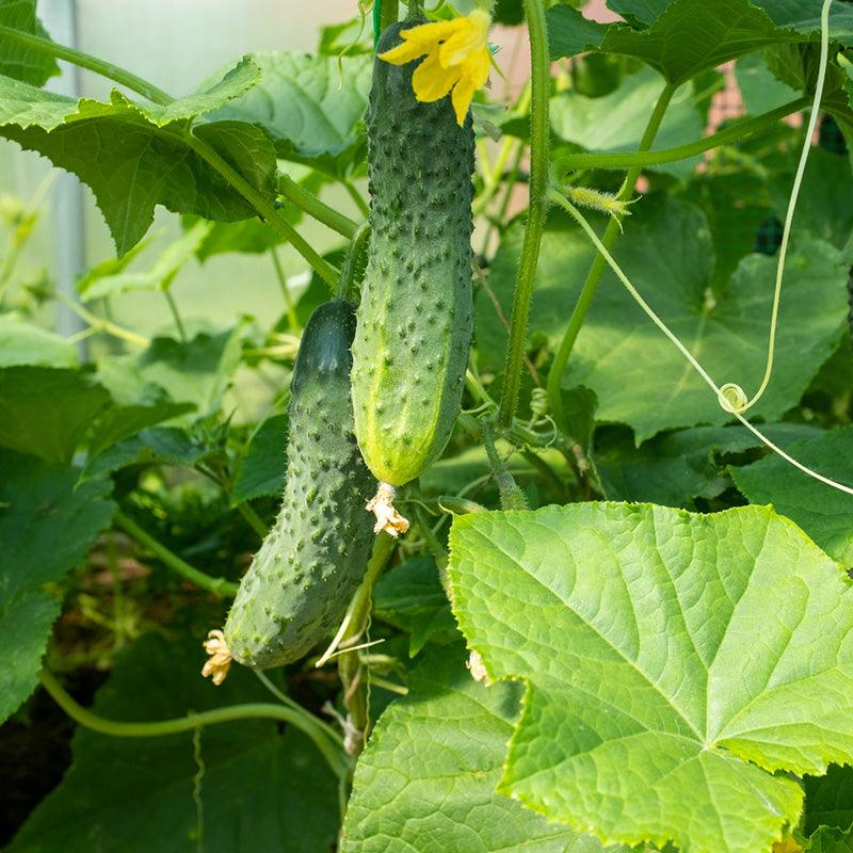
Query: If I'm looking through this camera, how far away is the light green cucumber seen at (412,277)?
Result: 46.6 cm
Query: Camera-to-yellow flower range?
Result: 43.7 cm
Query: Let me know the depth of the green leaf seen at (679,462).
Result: 63.5 cm
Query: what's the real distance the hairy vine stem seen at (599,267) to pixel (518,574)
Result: 13.4 cm
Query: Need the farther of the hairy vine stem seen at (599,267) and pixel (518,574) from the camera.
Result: the hairy vine stem seen at (599,267)
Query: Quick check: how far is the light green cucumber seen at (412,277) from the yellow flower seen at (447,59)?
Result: 6.1 cm
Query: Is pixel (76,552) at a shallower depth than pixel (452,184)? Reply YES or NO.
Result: NO
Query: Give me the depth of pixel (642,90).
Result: 85.1 cm
